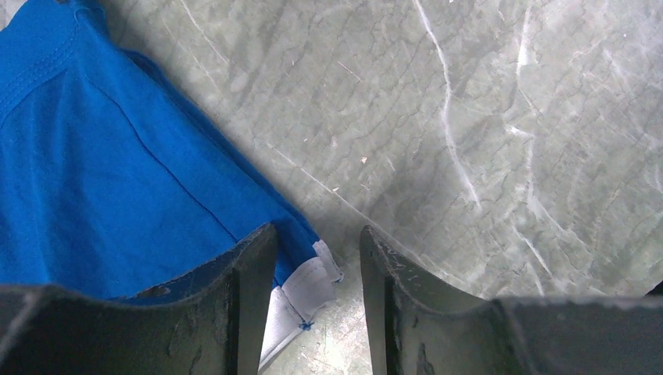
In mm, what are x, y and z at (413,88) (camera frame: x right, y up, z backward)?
(34, 42, -140)

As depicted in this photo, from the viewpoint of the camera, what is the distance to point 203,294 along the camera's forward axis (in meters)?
0.07

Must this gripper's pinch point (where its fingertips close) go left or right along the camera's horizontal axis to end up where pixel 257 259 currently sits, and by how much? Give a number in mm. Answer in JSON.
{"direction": "left", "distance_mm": 18}

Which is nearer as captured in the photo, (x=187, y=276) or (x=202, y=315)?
(x=202, y=315)

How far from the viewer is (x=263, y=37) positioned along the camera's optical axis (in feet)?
0.47

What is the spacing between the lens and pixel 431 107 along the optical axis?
0.14 metres

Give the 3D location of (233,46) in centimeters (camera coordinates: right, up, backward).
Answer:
(-4.2, 6.2, -14.5)

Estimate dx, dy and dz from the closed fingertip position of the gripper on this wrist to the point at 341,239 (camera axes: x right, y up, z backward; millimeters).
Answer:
(11, -5, -5)

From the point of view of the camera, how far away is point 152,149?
0.15 metres

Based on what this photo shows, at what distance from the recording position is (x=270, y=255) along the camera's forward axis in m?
0.14

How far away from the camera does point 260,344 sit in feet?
0.39

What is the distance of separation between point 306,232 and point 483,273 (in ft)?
0.27

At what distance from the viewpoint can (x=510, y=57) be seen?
0.440ft

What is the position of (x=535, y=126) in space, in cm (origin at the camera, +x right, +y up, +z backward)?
(8.4, 2.6, -13.8)

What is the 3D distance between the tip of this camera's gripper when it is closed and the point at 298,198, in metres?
0.02

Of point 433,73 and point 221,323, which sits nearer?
point 221,323

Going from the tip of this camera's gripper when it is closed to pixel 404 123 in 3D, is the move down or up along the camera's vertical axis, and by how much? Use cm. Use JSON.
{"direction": "up", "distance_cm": 4.6}

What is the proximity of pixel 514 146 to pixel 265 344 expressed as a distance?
13.9 cm

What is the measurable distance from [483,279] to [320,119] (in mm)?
102

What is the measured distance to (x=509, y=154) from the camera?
0.14 metres

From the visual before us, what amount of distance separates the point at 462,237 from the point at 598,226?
0.06 metres

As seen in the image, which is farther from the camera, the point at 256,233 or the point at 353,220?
the point at 353,220

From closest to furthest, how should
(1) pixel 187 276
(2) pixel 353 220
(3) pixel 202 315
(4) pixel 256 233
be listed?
(3) pixel 202 315 → (1) pixel 187 276 → (4) pixel 256 233 → (2) pixel 353 220

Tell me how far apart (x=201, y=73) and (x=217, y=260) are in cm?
9.1

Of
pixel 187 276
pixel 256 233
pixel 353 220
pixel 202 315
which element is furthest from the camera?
pixel 353 220

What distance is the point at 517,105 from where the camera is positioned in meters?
0.14

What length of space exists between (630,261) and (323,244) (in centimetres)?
13.2
